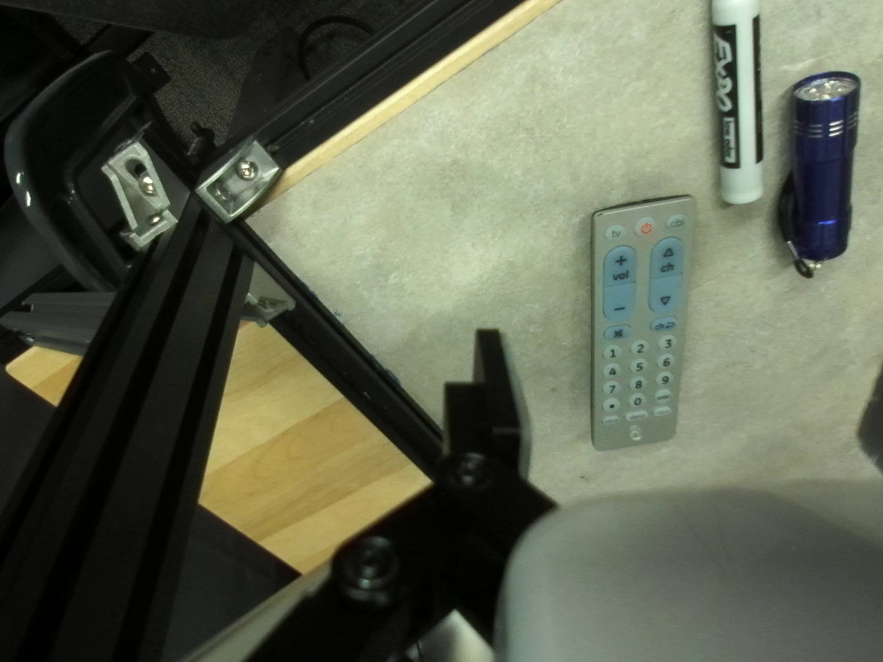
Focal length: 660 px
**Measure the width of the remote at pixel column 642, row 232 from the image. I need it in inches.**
Maybe 1.9 in.

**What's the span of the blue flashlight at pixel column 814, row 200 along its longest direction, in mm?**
Around 98 mm, longest side.

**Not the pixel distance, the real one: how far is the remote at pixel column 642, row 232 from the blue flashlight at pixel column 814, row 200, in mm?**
81 mm

